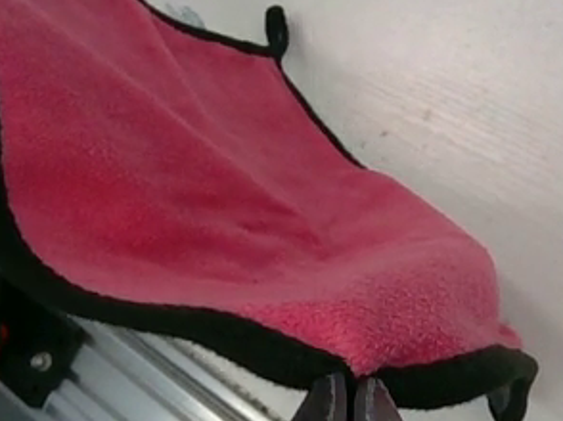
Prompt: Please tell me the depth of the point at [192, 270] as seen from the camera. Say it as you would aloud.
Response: nine inches

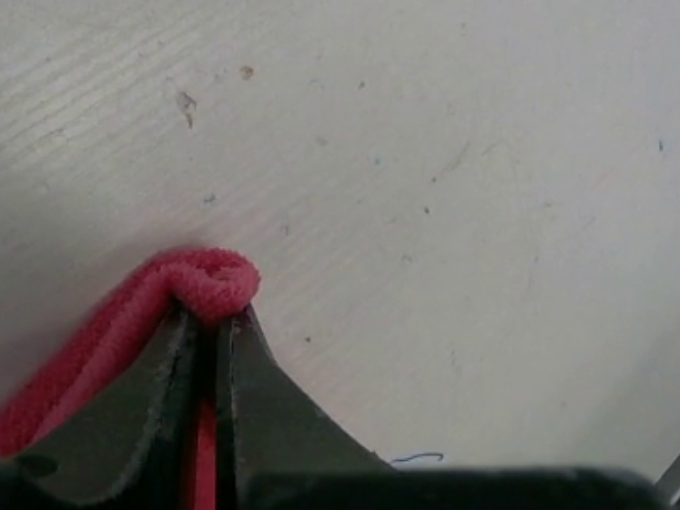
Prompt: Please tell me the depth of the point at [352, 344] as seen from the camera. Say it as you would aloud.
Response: eight inches

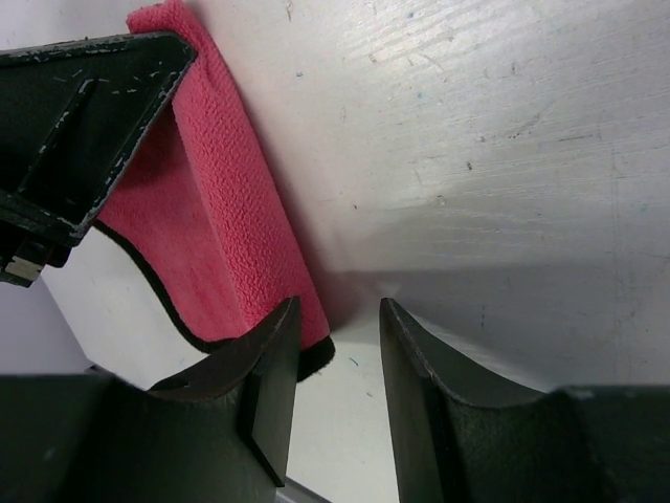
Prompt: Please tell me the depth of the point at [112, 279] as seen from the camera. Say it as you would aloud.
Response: fifteen inches

